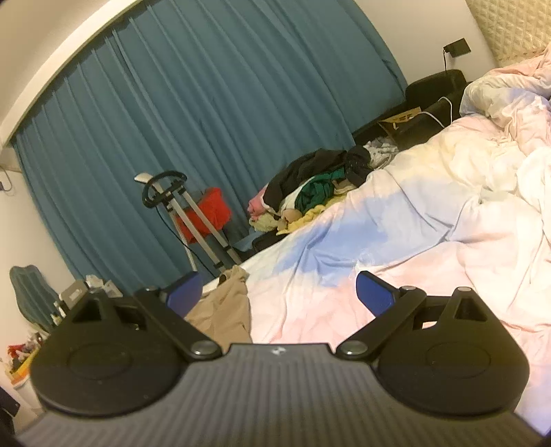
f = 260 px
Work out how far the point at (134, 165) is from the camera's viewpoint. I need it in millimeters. 1611 mm or so.
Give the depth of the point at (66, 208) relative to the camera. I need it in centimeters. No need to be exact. Looks like 159 cm.
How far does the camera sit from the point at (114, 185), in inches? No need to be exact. Estimated at 64 in.
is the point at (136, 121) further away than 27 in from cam yes
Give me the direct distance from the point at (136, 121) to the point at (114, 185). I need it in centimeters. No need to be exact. Estimated: 50 cm.
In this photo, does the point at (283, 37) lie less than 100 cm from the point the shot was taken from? no
